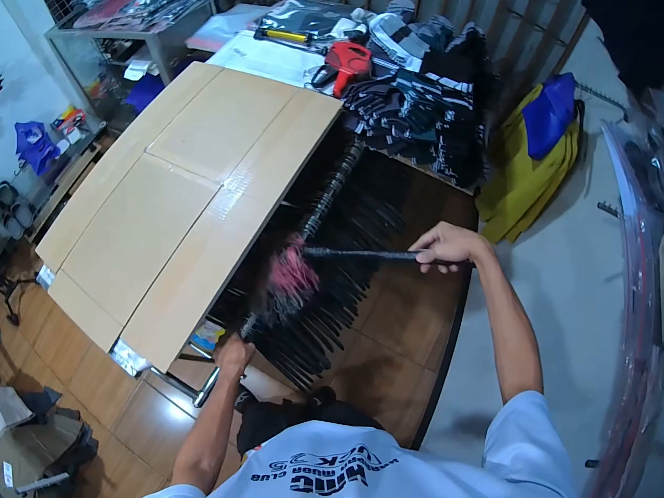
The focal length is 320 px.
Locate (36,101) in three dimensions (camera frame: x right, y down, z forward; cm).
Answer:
(-173.0, -93.7, 115.6)

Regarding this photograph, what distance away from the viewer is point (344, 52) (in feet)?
2.611

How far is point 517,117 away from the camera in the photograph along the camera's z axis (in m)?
1.171

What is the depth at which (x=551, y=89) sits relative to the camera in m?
0.801

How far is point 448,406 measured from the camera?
1317 millimetres

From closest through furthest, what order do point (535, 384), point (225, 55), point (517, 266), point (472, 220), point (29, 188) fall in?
1. point (535, 384)
2. point (225, 55)
3. point (517, 266)
4. point (29, 188)
5. point (472, 220)

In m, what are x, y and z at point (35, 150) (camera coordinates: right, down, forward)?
(-1.657, -0.594, 1.177)

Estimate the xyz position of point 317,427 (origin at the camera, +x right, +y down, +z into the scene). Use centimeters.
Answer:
(-1.4, 32.8, 52.9)

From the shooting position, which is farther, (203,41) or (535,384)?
(203,41)

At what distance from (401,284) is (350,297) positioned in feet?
2.616

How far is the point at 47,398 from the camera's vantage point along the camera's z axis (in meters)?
1.158

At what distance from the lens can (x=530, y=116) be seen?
3.292 feet

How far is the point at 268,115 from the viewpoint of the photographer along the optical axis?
2.411ft

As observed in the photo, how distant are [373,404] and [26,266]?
95.14 inches

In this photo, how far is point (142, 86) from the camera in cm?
124.4

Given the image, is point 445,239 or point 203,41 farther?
point 203,41

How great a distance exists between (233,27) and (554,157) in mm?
1337

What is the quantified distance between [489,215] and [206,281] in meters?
1.215

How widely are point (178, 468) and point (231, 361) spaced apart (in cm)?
26.5

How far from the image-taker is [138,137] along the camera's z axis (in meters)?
0.692

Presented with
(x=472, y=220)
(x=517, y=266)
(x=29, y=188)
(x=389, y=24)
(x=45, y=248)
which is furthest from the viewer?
(x=472, y=220)

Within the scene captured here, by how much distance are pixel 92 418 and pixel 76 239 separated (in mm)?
1317

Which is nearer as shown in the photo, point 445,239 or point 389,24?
point 445,239
